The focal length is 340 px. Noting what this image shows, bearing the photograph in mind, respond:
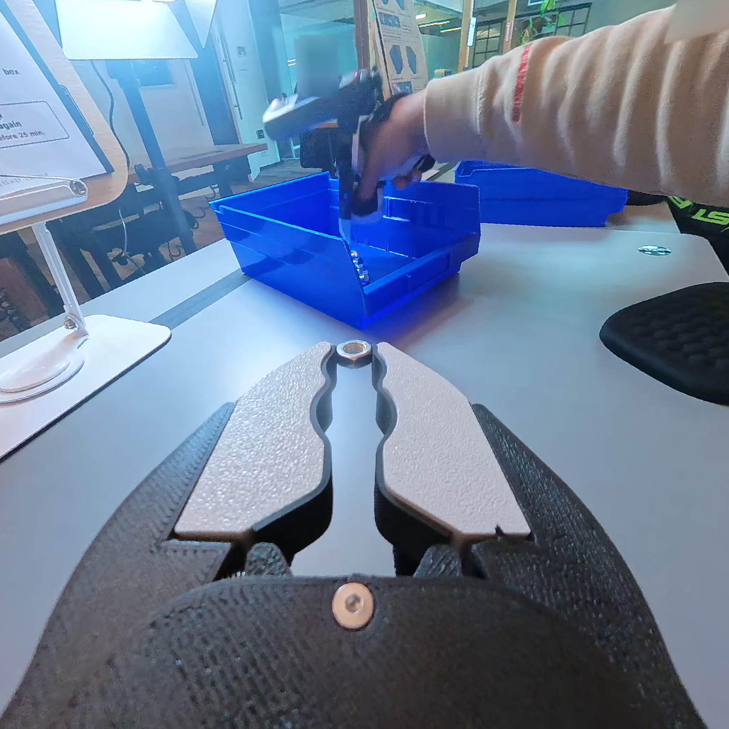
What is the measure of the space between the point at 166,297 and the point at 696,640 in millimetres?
579

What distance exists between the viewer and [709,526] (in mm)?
193

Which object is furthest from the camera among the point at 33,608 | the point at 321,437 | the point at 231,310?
the point at 231,310

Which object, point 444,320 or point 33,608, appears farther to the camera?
point 444,320

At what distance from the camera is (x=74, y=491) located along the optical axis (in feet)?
0.78

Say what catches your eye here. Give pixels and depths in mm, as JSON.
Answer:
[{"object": "table", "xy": [522, 360], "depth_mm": 318}]

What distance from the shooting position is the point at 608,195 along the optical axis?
53.7 centimetres

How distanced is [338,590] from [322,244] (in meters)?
0.32

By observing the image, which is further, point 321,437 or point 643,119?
point 643,119

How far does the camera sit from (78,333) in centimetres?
39.8

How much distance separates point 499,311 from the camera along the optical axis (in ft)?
1.27

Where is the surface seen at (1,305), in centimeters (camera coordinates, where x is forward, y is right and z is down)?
(135.2, -147.0, -23.4)

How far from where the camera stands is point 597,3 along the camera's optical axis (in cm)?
515.7

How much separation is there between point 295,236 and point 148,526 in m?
0.34

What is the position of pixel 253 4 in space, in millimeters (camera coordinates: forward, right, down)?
(4678, -1503, -4826)

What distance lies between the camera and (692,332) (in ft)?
0.97

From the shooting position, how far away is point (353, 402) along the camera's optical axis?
0.951 feet

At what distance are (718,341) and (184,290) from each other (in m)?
0.59
